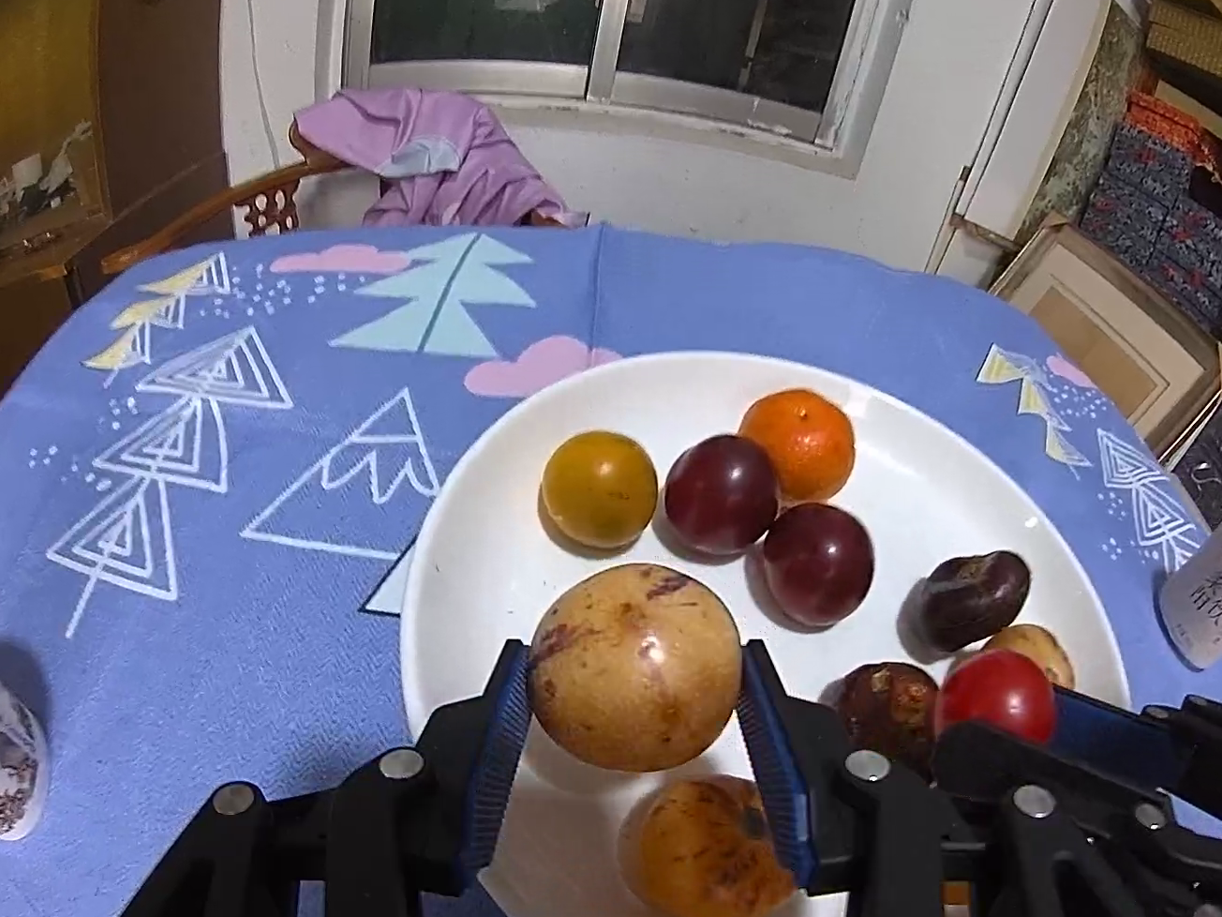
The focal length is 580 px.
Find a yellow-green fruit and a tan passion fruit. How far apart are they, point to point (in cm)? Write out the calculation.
Yellow-green fruit: at (600, 488), depth ≈ 17.6 cm
Tan passion fruit: at (634, 668), depth ≈ 9.9 cm
Gap across the image ≈ 3.7 cm
Depth gap = 17.6 − 9.9 = 7.7 cm
Total distance = √(gap across the image² + depth gap²) = √(3.7² + 7.7²) = 8.5 cm
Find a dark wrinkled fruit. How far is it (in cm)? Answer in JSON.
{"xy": [965, 600], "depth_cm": 16.8}
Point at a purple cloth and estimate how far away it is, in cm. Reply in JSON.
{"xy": [440, 155], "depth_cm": 71.1}
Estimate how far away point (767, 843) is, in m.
0.109
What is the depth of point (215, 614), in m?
0.158
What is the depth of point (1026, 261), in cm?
110.1
